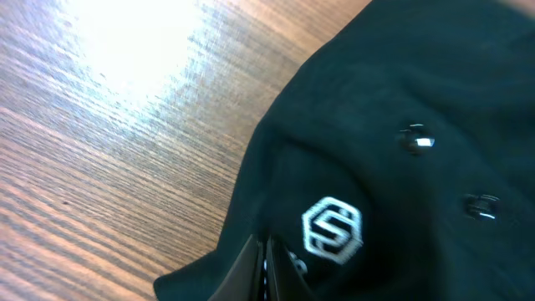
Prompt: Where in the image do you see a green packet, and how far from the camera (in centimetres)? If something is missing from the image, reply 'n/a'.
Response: n/a

Prompt: Locate the white hexagon logo and estimate the distance from the camera (centimetres). If something is missing from the image, reply 'n/a'.
Response: (332,227), 12cm

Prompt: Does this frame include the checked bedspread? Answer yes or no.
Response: no

Prompt: Give a pixel on the shirt, and its distance along the optical axis in centimetres. If something is missing from the image, reply 'n/a'.
Response: (401,92), 13cm

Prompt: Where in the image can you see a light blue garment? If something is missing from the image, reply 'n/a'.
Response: n/a

